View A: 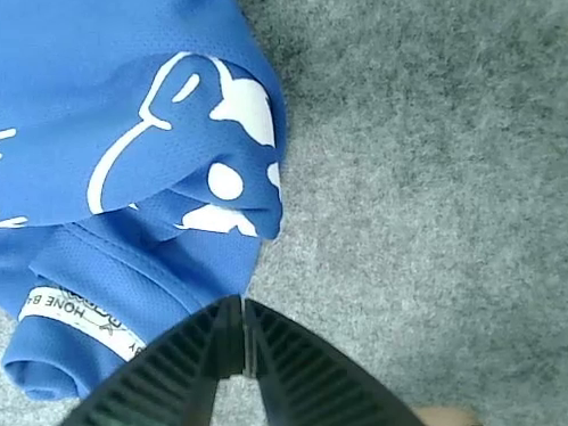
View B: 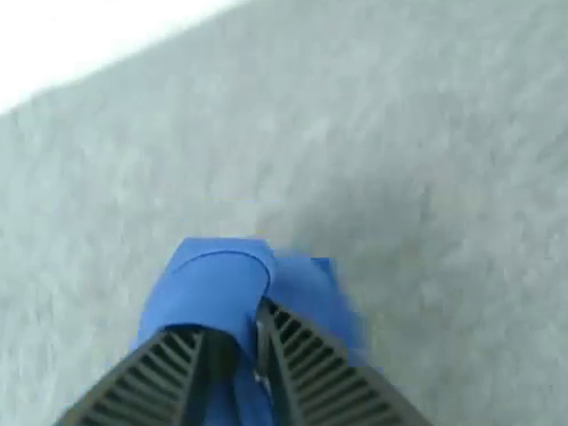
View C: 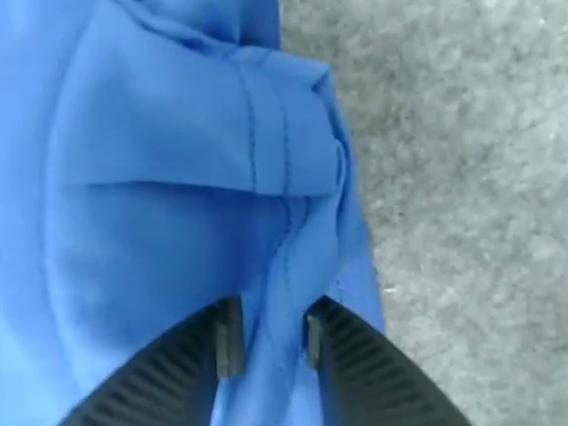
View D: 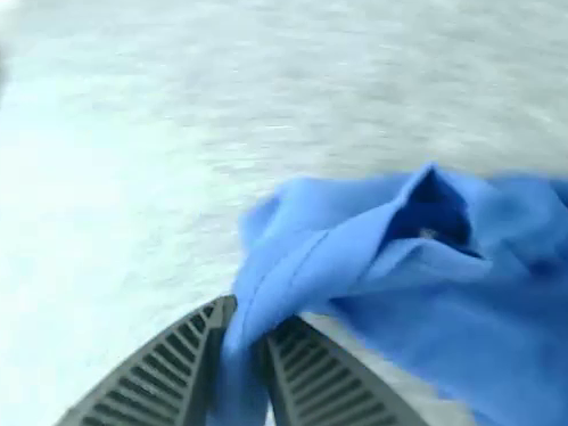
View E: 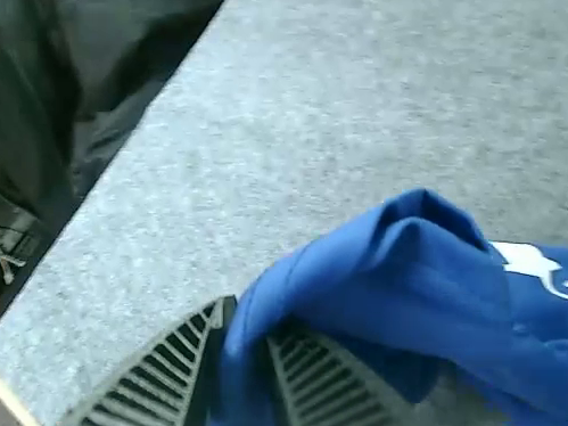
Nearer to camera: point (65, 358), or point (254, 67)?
Point (65, 358).
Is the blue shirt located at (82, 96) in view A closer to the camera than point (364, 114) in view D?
Yep.
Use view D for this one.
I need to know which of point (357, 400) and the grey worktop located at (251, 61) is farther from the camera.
The grey worktop located at (251, 61).
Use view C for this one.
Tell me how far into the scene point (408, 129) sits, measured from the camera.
138mm.
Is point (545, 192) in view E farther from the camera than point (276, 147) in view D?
Nope.
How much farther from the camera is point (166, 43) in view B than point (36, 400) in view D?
97mm.
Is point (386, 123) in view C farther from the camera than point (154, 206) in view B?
Nope.
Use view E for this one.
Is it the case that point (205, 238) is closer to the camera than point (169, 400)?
Nope.
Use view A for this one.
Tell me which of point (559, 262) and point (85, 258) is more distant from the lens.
Point (559, 262).
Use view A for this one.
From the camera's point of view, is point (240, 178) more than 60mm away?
Yep.
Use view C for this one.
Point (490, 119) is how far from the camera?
137mm.
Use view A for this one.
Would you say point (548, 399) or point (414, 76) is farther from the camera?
Point (548, 399).
